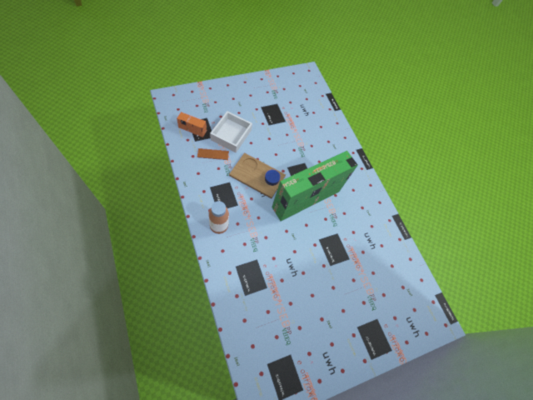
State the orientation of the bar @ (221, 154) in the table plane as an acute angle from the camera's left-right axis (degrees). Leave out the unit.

1

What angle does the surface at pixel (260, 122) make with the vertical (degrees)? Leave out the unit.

90

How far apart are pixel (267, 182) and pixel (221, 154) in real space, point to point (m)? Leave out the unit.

0.146

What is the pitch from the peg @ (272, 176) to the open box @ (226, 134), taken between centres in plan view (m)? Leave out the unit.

0.172

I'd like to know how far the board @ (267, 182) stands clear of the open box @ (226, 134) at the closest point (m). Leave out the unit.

0.020

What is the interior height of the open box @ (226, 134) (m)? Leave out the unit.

0.026

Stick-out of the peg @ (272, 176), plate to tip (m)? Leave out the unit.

0.015

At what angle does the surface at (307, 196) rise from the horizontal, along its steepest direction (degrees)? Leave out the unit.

90

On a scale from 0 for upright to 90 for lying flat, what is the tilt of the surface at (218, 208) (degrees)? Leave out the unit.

89

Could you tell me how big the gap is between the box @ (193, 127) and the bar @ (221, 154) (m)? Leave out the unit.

0.037

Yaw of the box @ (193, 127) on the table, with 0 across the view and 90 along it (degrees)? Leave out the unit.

21

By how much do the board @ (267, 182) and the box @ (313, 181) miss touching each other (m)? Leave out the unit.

0.020

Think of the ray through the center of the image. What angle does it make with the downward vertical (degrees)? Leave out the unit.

27

